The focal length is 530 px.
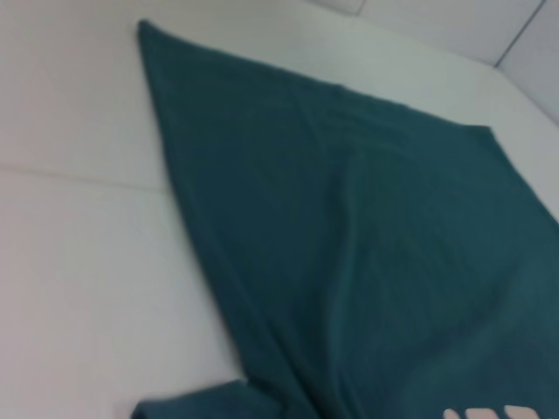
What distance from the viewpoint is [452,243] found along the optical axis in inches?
20.96

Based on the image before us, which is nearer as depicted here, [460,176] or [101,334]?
[101,334]

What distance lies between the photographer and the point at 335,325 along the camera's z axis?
0.363m

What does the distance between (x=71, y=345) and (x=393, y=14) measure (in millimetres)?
926

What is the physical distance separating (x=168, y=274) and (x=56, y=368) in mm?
95

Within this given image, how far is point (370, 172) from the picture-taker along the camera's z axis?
56.8 centimetres

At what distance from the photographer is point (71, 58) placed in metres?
0.488

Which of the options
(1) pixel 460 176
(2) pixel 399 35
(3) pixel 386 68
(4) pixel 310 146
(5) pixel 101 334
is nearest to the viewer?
(5) pixel 101 334

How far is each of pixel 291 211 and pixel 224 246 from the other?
0.294ft

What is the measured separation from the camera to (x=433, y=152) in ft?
2.238

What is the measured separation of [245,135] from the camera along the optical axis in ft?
1.696

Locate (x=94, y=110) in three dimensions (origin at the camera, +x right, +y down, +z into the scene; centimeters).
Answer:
(-14.8, -8.5, 44.3)

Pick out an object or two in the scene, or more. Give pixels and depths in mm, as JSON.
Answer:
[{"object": "shirt", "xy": [367, 263], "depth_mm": 444}]

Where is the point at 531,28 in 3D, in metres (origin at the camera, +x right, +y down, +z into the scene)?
(0.537, -0.386, 1.120)

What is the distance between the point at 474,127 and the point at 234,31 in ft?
1.249

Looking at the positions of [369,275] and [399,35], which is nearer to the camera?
[369,275]

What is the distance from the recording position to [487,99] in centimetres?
97.8

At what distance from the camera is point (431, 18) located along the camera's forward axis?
41.35 inches
